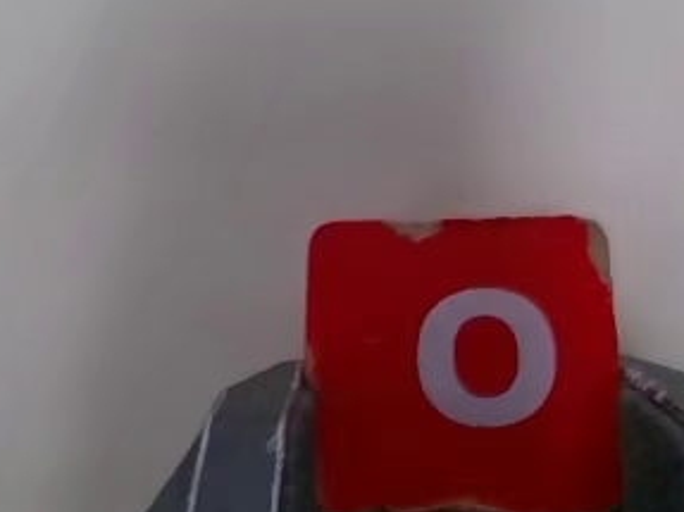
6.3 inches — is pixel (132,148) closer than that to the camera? yes
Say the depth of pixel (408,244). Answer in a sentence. The scene depth at pixel (408,244) is 4 inches.
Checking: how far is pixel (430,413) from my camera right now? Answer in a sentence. Pixel (430,413) sits 4 inches from the camera.
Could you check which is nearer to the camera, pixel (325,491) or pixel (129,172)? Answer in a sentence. Looking at pixel (325,491) and pixel (129,172), what sits nearer the lens is pixel (325,491).
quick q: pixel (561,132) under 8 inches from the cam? yes
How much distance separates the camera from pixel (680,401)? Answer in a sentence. The range from the camera to pixel (680,401) is 3 inches.
